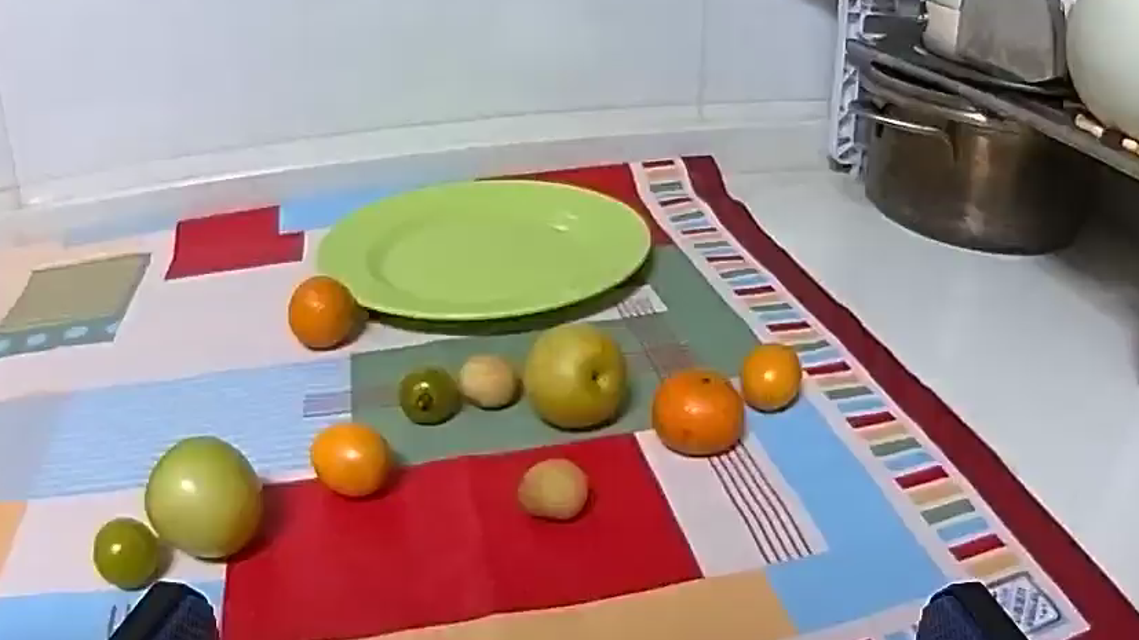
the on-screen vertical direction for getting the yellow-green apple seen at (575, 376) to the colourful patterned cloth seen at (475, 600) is down
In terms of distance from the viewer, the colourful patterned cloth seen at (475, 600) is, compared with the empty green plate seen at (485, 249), closer.
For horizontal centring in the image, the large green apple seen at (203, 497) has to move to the right.
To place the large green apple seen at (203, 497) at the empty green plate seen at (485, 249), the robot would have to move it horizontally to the right in the image.
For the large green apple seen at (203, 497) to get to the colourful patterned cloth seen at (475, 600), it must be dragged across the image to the right.
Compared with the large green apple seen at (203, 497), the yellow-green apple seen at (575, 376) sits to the right in the photo.
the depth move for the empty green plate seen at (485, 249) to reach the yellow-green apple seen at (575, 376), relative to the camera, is closer
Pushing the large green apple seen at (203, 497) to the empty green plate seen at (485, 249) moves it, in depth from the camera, farther
